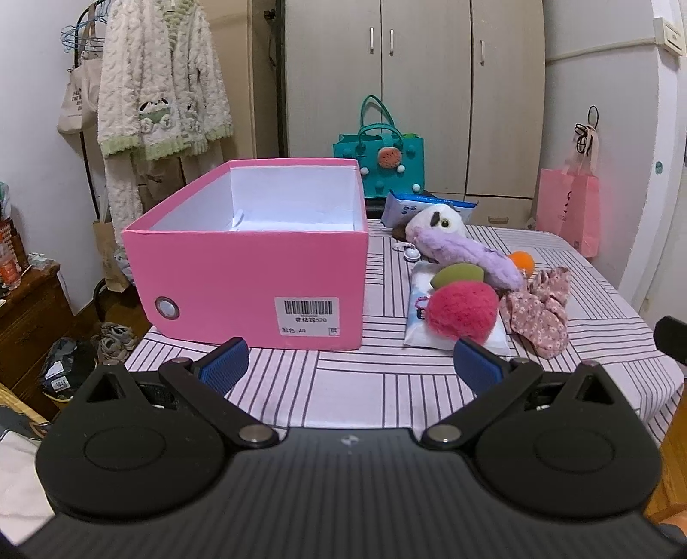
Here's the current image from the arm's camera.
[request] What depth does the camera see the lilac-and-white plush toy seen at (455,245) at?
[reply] It's about 12.2 in away.
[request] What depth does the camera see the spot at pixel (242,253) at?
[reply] It's about 8.9 in away.
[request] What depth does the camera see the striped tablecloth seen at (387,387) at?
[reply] It's about 9.3 in away.
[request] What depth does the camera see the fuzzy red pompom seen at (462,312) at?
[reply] It's about 9.3 in away.
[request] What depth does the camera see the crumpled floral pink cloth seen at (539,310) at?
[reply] It's about 10.4 in away.
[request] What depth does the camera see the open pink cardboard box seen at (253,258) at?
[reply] It's about 9.0 in away.
